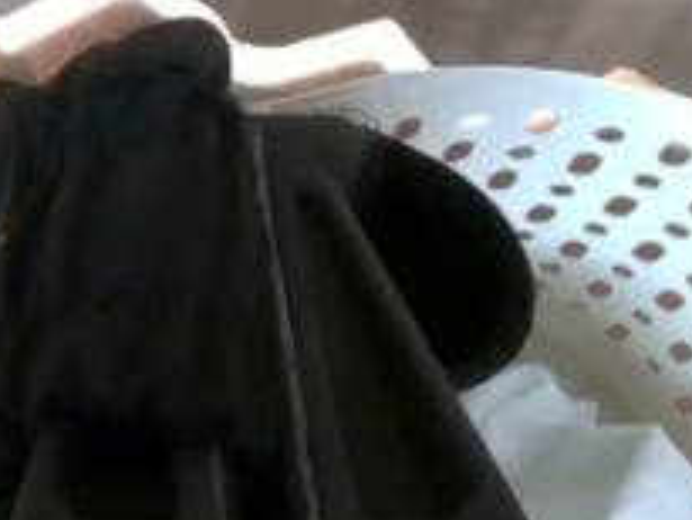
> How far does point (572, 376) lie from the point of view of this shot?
It's about 0.805 m away.
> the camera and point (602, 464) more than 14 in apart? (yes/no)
yes
